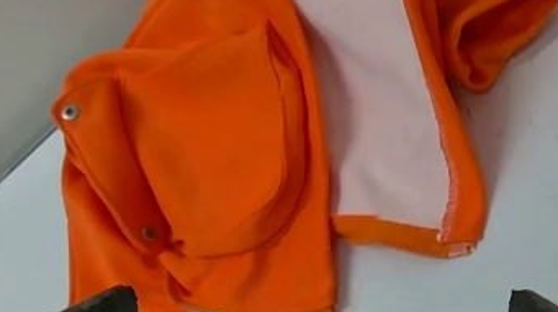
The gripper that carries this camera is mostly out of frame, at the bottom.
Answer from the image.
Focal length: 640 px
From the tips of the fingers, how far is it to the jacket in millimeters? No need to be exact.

303 mm

